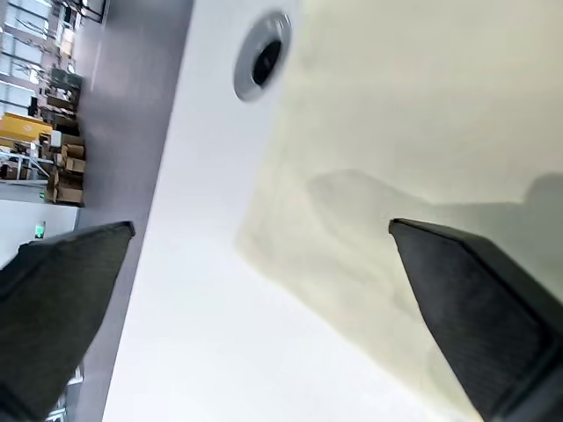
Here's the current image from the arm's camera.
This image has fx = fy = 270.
depth difference (point (208, 320) farther than point (304, 321)):
8.6 cm
depth to point (383, 282):
11.4 cm
nearer of point (466, 287) and point (341, 209):
Point (466, 287)
viewer distance to point (326, 157):
14.6 cm
point (421, 209) depth:
10.6 cm
dist point (383, 282) to point (208, 320):
17.1 cm
